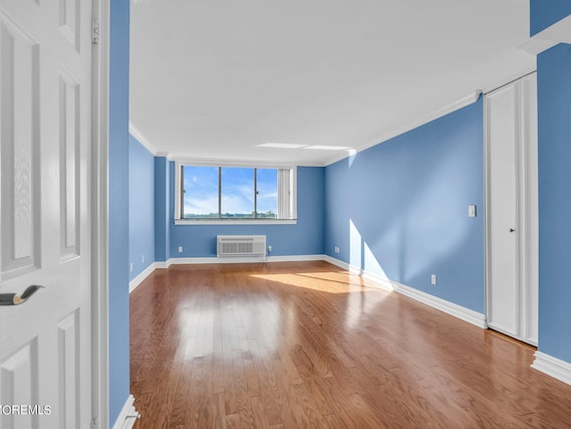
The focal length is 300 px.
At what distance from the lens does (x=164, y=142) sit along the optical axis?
5142 millimetres

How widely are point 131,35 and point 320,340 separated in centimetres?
280

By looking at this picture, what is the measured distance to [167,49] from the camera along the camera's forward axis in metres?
2.26

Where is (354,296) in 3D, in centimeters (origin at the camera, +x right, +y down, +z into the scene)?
(93, 112, 413)

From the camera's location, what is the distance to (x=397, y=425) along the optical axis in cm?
161

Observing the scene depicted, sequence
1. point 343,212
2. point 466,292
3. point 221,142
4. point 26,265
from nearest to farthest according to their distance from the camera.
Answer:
1. point 26,265
2. point 466,292
3. point 221,142
4. point 343,212

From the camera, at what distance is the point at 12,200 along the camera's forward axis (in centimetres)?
73

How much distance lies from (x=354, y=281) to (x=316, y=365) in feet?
9.76

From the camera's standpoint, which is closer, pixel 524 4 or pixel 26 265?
pixel 26 265

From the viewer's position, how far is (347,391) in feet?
6.25

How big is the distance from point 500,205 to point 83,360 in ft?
11.4

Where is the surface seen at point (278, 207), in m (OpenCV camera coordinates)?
(-0.18, -0.17, 7.14)

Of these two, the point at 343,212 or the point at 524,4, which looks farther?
the point at 343,212

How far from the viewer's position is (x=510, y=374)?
2.18 m

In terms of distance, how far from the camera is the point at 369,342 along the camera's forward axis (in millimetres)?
2668

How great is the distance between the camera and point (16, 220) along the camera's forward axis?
75 cm

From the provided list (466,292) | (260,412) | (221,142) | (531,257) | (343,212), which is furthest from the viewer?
(343,212)

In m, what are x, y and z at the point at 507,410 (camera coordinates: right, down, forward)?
(1.26, 1.11, 1.77)

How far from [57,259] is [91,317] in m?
0.36

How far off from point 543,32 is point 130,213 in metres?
4.52

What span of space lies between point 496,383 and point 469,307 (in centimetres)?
137

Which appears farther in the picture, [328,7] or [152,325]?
[152,325]

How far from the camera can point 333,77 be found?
277 centimetres
